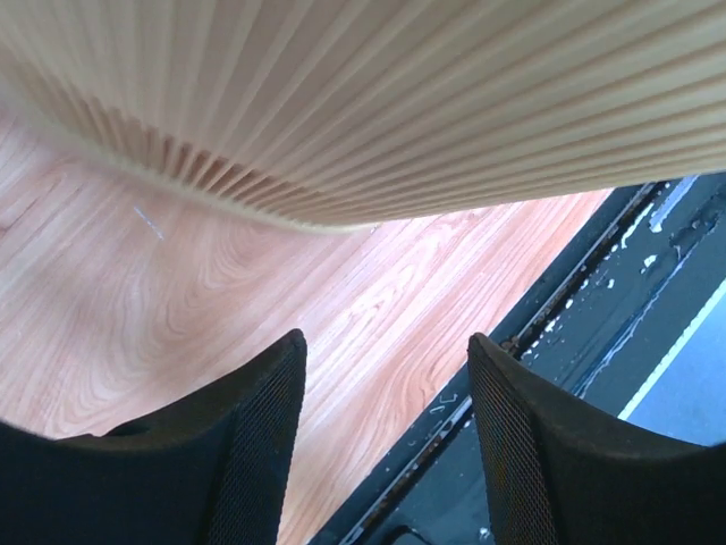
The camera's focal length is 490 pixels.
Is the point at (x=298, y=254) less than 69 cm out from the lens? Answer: yes
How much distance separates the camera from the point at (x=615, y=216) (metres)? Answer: about 0.375 m
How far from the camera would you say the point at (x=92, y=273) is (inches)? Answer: about 10.2 in
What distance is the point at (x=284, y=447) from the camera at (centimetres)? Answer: about 11.5 cm
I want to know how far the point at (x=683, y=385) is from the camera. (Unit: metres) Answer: about 0.426 m
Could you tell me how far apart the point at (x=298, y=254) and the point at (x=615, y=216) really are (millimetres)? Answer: about 252 mm
